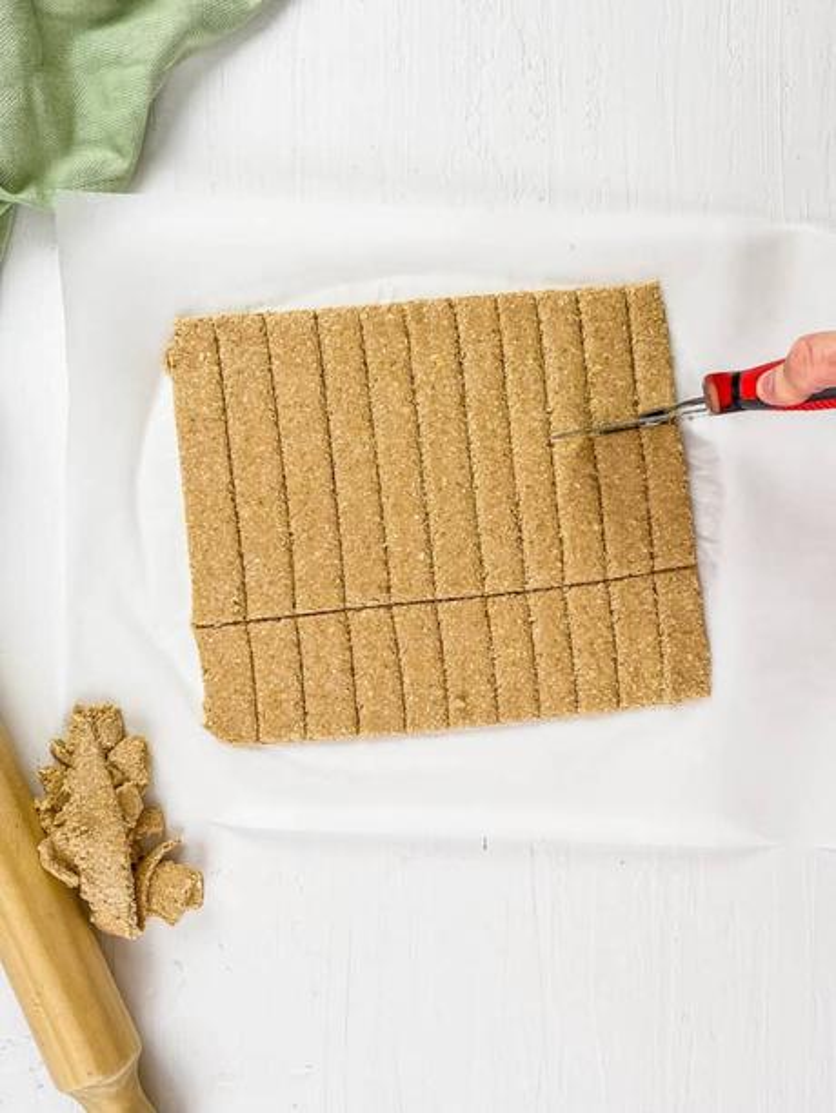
[request] At what distance from the camera does the scored dough rectangle at (435, 512) appear? I need it in millimeters.
[reply] about 1035 mm
[request] Quick one: depth of pixel (286, 8)? I need it in millimeters.
[reply] about 1054 mm
[request] From this vantage point, how far off is pixel (778, 690)? I need it in millimeters.
[reply] about 1042 mm
[request] What's the as-the-crow-flies distance from pixel (113, 925) to the scored dough rectangle at (435, 512)? I need it in millimeters.
[reply] about 267 mm
[request] What's the distance to pixel (113, 925) from the camera position? I need it in millimeters.
[reply] about 1015 mm
[request] What's the distance between pixel (286, 8) and pixel (778, 690)? I need it in millimeters.
[reply] about 442 mm
[request] Can you tell if pixel (102, 787) is more than 2000 mm away from the camera?
[reply] no
